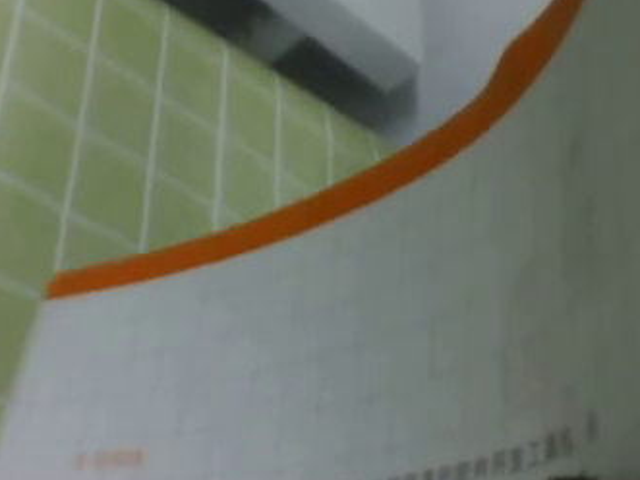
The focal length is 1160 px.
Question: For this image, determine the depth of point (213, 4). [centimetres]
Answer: 71.2 cm.

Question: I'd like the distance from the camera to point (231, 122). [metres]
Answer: 0.638 m.

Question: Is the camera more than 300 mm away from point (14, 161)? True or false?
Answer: True.

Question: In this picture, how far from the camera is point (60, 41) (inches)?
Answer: 22.2 in.

